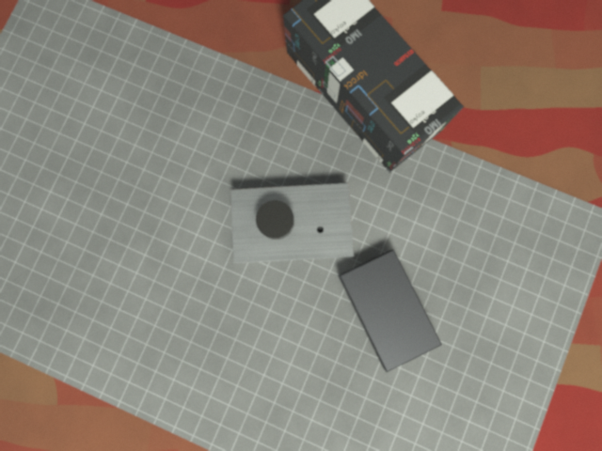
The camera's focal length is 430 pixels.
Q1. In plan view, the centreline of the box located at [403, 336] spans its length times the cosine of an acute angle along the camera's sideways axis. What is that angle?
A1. Around 64 degrees

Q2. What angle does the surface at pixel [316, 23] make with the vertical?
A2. Around 90 degrees

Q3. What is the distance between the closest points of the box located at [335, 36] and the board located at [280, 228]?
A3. Around 1.1 inches

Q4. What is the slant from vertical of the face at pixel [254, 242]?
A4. Around 90 degrees

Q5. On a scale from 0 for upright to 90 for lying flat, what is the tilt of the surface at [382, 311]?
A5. Around 90 degrees

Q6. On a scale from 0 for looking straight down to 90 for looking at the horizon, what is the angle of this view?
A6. Around 6 degrees

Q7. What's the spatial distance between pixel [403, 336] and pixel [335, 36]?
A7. Around 7.1 inches

